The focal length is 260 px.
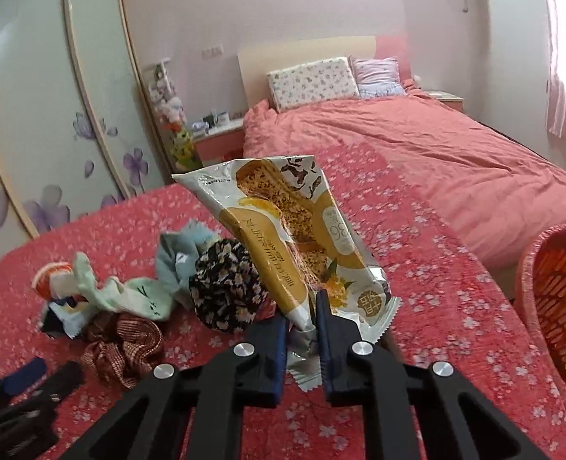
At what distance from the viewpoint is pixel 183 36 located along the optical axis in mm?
1609

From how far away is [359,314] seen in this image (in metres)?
0.128

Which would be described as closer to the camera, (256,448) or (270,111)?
(256,448)

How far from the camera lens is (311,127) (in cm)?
139.6

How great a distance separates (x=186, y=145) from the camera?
1.979m

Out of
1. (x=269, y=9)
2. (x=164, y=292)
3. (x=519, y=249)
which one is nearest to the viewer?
(x=164, y=292)

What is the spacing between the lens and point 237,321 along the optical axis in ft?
0.597

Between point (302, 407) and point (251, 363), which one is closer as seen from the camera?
point (251, 363)

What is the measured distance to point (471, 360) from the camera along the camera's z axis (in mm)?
127

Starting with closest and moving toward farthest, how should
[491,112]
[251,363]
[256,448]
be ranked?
1. [251,363]
2. [256,448]
3. [491,112]

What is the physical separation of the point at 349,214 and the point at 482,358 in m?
0.199

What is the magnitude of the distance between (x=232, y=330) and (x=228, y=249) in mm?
64

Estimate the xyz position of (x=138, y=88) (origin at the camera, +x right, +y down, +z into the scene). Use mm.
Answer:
(-1257, -1188, 1738)

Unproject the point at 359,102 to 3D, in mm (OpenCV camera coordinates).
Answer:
(546, -942, 1694)

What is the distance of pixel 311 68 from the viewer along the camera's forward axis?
1.735m

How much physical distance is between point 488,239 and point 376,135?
0.816 meters

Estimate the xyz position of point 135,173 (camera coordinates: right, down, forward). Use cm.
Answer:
(-108.4, -41.3, 165.9)

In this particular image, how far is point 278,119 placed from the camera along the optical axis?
1.602 metres

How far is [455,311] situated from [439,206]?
0.584 m

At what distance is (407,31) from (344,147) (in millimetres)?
2338

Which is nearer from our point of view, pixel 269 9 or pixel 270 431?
pixel 270 431

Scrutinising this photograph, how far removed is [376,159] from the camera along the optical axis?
0.376m

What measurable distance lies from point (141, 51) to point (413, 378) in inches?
100.51
